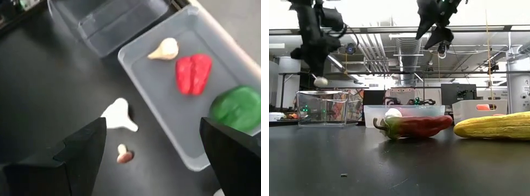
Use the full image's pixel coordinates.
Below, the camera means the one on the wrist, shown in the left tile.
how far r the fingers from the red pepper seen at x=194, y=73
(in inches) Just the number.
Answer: 9.1
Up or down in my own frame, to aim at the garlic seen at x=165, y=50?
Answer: up
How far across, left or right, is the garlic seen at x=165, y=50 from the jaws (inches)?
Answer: 1.5 right
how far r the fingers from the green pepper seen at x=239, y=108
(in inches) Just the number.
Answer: 8.7
